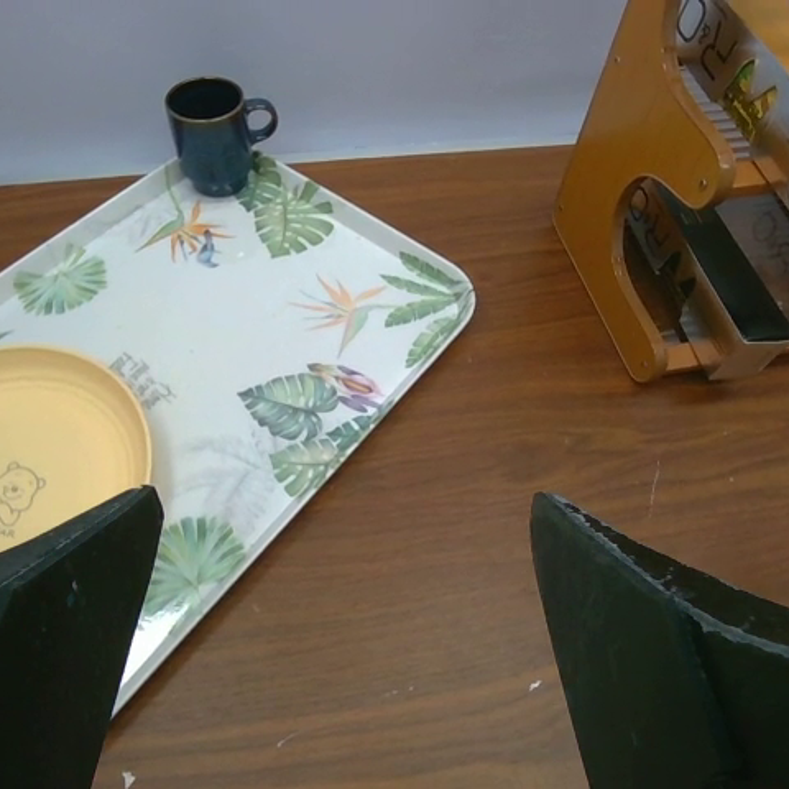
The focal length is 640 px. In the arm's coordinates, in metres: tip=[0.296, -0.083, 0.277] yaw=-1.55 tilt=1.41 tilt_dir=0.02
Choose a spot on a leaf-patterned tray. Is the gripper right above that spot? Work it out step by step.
Leaf-patterned tray: pixel (263, 316)
Spot straight below the gripper: (348, 686)
Offset right in the picture ~ -0.071 m
Offset up in the picture ~ 0.263 m
Picture right, in the arm's axes = (cos(yaw), sin(yaw)) = (cos(-1.55), sin(-1.55)) = (0.021, -1.000)
Picture up, in the arm's axes = (-sin(yaw), cos(yaw)) = (1.000, 0.021)
Move = offset right * picture right + offset up * picture up = -0.071 * (0.021, -1.000) + 0.263 * (1.000, 0.021) = (0.262, 0.077) m
Target = tip + move = (0.296, -0.083) + (0.262, 0.077) = (0.558, -0.006) m
Distance to move = sqrt(0.262**2 + 0.077**2) = 0.273 m
Lined up (within 0.02 m)? 0.273 >= 0.02, so no
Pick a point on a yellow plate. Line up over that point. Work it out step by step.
Yellow plate: pixel (4, 442)
Spot straight below the gripper: (348, 686)
Offset right in the picture ~ -0.232 m
Offset up in the picture ~ 0.146 m
Picture right, in the arm's axes = (cos(yaw), sin(yaw)) = (cos(-1.55), sin(-1.55)) = (0.021, -1.000)
Picture up, in the arm's axes = (-sin(yaw), cos(yaw)) = (1.000, 0.021)
Move = offset right * picture right + offset up * picture up = -0.232 * (0.021, -1.000) + 0.146 * (1.000, 0.021) = (0.141, 0.235) m
Target = tip + move = (0.296, -0.083) + (0.141, 0.235) = (0.437, 0.152) m
Distance to move = sqrt(0.141**2 + 0.235**2) = 0.274 m
Lined up to begin with (within 0.02 m)? 0.274 >= 0.02, so no
